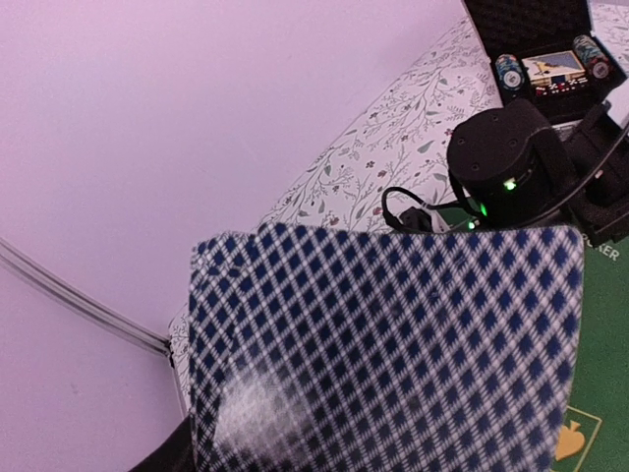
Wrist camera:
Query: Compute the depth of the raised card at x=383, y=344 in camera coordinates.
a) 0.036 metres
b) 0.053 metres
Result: b)
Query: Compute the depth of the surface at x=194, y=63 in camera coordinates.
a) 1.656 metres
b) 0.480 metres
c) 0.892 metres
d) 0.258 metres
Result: b)
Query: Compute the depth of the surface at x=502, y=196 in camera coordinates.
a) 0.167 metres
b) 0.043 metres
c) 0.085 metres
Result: a)
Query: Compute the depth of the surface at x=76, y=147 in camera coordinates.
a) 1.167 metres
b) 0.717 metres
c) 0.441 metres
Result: c)
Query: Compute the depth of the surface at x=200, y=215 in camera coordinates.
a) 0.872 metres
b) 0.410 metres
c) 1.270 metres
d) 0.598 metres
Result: d)
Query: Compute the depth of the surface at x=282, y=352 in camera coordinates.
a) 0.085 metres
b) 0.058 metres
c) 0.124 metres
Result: b)
